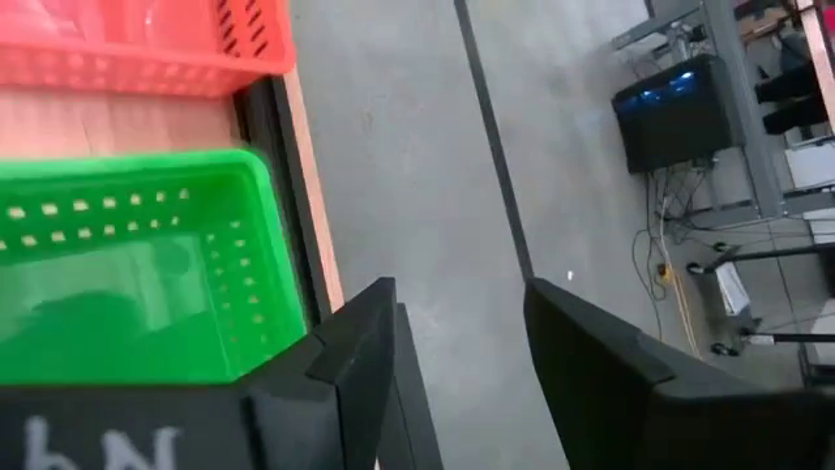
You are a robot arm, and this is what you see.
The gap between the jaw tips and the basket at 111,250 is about five inches.
